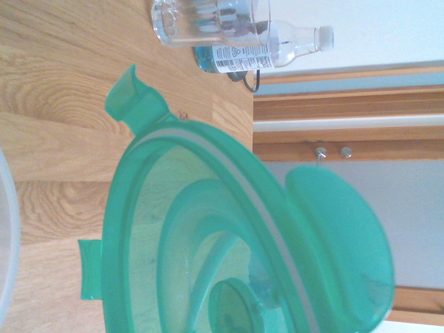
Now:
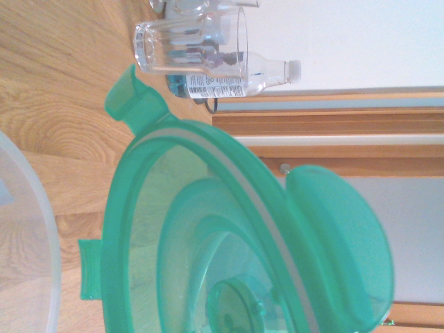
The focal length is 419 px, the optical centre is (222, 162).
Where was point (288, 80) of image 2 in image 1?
[319, 48]
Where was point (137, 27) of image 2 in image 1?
[155, 0]
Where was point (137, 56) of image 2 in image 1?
[155, 29]
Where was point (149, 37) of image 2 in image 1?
[169, 8]
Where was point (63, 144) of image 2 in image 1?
[67, 112]
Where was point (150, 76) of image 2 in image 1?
[173, 50]
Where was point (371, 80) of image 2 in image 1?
[430, 50]
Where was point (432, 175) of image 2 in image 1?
out of view
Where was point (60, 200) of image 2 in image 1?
[66, 166]
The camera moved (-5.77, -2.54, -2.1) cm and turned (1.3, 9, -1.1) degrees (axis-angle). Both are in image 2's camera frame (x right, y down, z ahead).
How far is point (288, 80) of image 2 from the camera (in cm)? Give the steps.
In image 1: (319, 48)
Lens distortion: small
Without the rotation = (319, 48) rotated by (-1.3, -9, 1.1) degrees = (253, 62)
Parallax in x = 253 - 288 = -35 px
Pixels from centre = 253 - 222 = 31 px
Depth = (focal length * move right - pixels from centre * move ahead) / parallax = (419 * (-5.77) - 31 * (-2.1)) / (-35) = (-2417.63 - (-65.1)) / (-35) = -2352.53 / (-35) = 67.2 cm
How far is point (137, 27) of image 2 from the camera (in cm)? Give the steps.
In image 1: (155, 0)
Lens distortion: small
Without the rotation = (155, 0) rotated by (-1.3, -9, 1.1) degrees = (89, 3)
Parallax in x = 89 - 137 = -48 px
Pixels from centre = 89 - 222 = -133 px
Depth = (focal length * move right - pixels from centre * move ahead) / parallax = (419 * (-5.77) - (-133) * (-2.1)) / (-48) = (-2417.63 - 279.3) / (-48) = -2696.93 / (-48) = 56.2 cm
